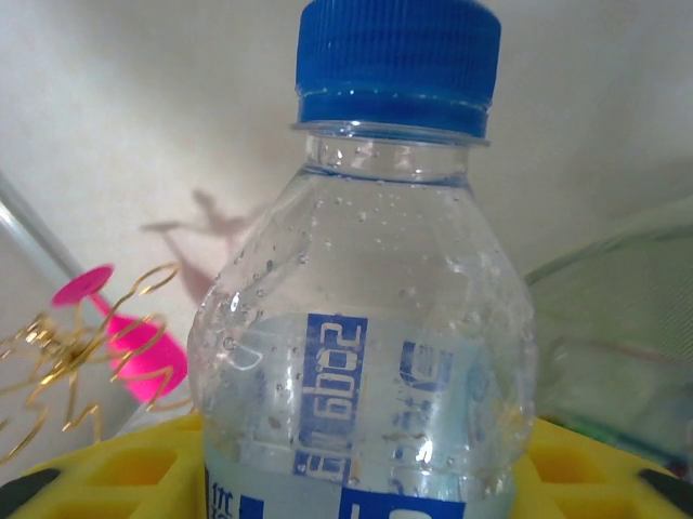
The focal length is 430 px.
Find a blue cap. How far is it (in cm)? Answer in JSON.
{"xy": [388, 62], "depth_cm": 7.1}
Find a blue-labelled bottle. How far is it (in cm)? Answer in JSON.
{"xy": [362, 348], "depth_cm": 6.5}
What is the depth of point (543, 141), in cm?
30.7
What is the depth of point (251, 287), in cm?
7.4
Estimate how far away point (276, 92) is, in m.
0.361
